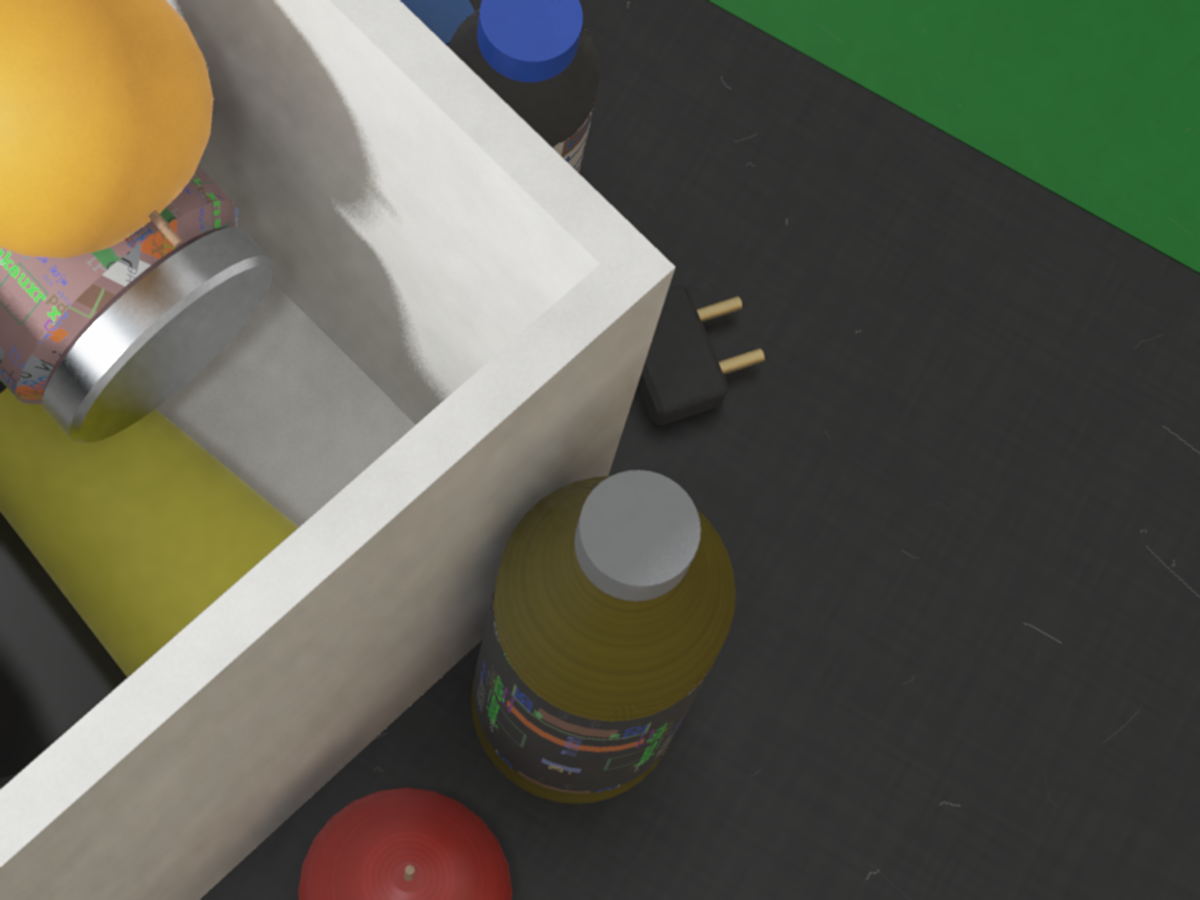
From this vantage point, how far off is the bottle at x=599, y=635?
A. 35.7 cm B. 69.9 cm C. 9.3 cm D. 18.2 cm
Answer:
B
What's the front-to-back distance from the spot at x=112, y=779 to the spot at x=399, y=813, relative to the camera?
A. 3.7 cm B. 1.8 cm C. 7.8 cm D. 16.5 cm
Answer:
D
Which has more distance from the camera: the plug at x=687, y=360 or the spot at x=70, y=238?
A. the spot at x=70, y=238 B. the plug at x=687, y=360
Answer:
B
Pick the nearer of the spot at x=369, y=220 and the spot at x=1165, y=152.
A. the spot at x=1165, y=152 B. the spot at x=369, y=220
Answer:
B
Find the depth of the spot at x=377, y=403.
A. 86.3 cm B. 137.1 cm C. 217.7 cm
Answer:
A
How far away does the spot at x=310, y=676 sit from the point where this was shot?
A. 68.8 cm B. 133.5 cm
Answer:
A
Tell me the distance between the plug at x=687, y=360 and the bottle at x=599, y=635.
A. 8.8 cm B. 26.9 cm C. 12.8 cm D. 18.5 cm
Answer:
D
